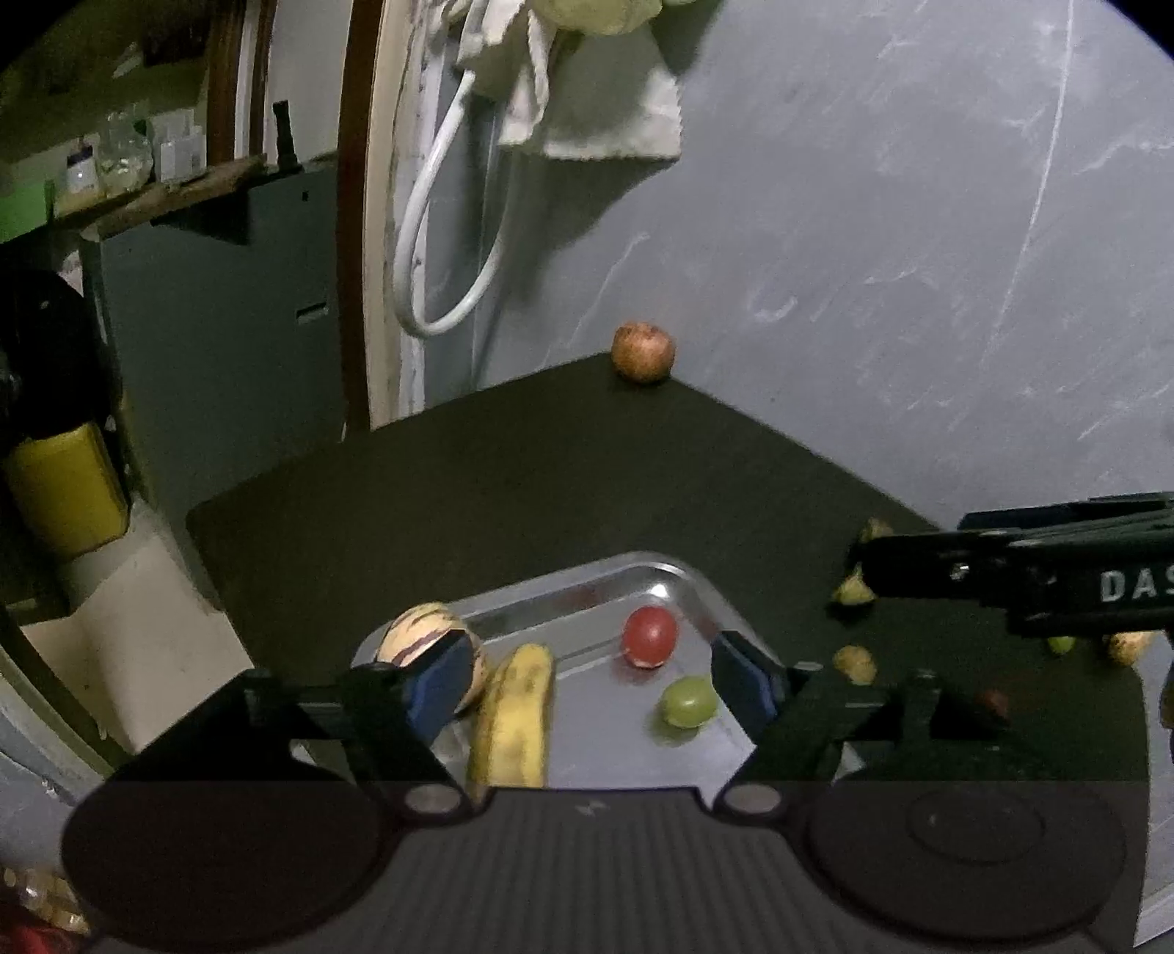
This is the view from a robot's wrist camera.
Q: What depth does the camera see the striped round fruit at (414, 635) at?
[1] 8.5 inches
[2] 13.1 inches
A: 1
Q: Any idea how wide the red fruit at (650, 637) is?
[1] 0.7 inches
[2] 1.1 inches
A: 2
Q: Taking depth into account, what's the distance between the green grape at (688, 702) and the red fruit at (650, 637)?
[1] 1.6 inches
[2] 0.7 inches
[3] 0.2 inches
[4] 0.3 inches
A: 1
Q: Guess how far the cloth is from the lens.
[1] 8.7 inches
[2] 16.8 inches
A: 2
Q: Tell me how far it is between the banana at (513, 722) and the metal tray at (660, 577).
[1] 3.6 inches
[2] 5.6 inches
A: 2
